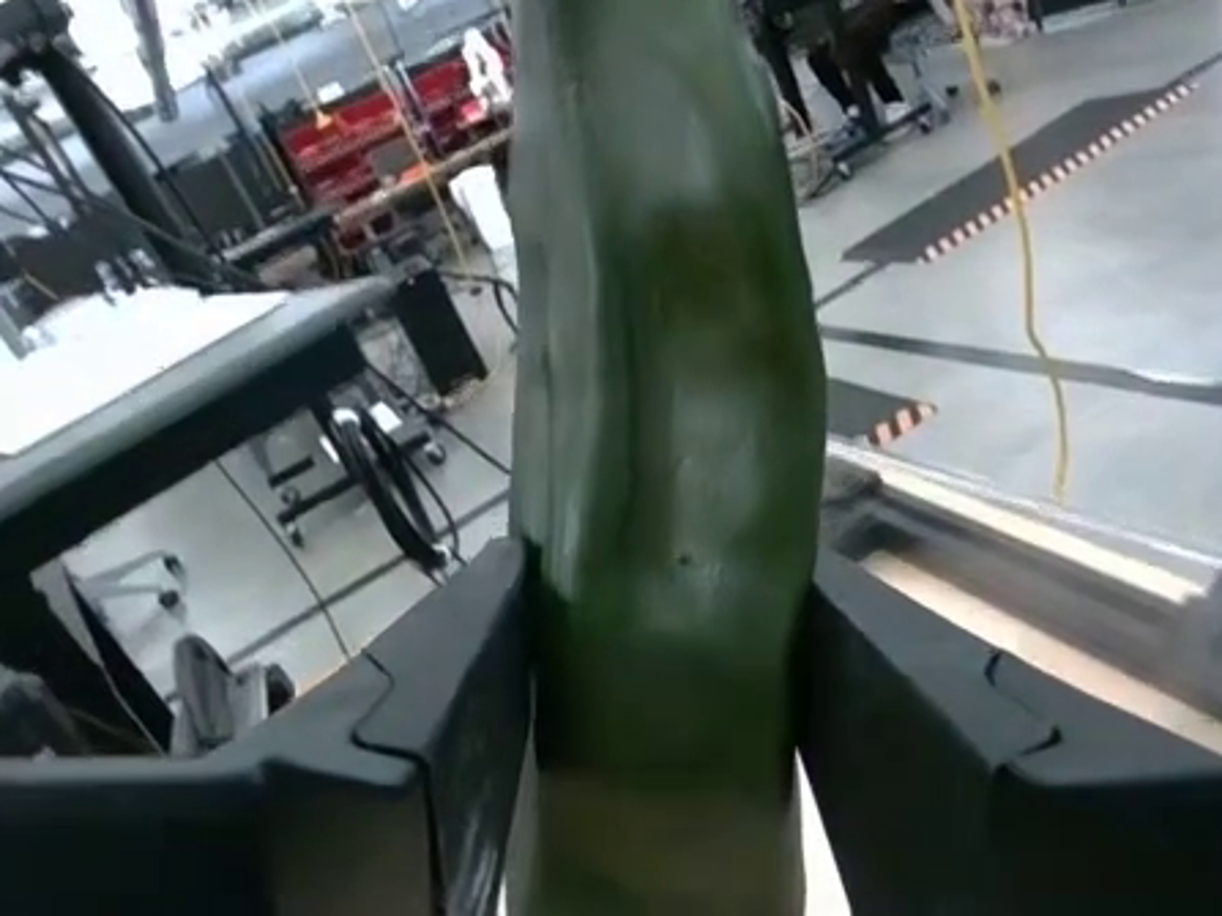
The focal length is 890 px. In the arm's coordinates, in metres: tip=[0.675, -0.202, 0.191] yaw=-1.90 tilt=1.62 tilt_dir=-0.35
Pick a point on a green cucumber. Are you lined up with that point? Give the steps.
Green cucumber: pixel (660, 343)
Spot straight below the gripper: (660, 579)
Offset right in the picture ≈ 0.011 m
Offset up in the picture ≈ -0.012 m, ignoring height (the point only appears above the landing spot because of the viewpoint)
Picture right, in the arm's axes = (cos(yaw), sin(yaw)) = (cos(-1.90), sin(-1.90)) = (-0.323, -0.946)
Picture up, in the arm's axes = (-sin(yaw), cos(yaw)) = (0.946, -0.323)
Move = offset right · picture right + offset up · picture up = 0.011 · (-0.323, -0.946) + (-0.012) · (0.946, -0.323) = (-0.015, -0.007) m
New position = tip + move = (0.675, -0.202) + (-0.015, -0.007) = (0.660, -0.209) m
Length of the move = √((-0.015)² + (-0.007)²) = 0.017 m
Lined up (within 0.02 m)? 0.017 < 0.02, so yes
